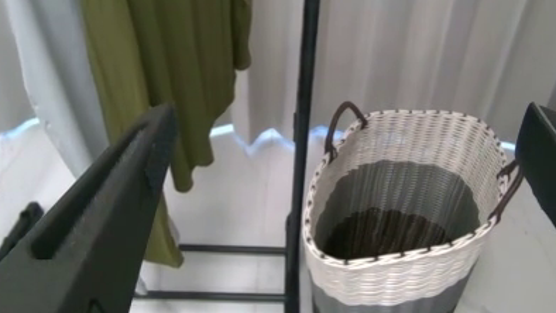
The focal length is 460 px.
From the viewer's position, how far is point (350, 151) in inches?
39.53

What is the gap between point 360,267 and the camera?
2.288 feet

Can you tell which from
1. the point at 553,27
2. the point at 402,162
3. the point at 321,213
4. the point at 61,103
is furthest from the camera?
the point at 553,27

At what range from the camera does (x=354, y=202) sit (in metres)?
1.144

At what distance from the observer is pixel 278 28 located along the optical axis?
1374mm

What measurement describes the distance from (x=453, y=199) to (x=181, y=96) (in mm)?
733

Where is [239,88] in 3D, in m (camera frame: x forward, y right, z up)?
(1.536, -0.127, 0.229)

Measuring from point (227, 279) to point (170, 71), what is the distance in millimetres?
654

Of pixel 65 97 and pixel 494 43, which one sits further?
pixel 494 43

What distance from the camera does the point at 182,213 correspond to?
1.374 m

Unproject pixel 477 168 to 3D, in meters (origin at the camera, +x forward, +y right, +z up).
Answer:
(1.047, 0.469, -0.029)

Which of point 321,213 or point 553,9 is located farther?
point 553,9

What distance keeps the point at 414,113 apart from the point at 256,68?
601 mm

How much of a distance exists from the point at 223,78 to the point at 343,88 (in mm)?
715

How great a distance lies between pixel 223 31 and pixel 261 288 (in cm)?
66.6

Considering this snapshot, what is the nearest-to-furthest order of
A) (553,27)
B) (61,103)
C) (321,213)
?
(61,103) → (321,213) → (553,27)

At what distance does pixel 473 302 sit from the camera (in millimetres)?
1164

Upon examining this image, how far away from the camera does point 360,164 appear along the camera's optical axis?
3.562ft

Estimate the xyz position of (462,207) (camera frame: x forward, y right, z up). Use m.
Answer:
(1.109, 0.455, -0.128)

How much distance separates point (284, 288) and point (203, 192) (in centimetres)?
42.1

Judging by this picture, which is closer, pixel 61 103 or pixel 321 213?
pixel 61 103

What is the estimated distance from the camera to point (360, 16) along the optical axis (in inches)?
53.68

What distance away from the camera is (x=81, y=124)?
66.8 centimetres
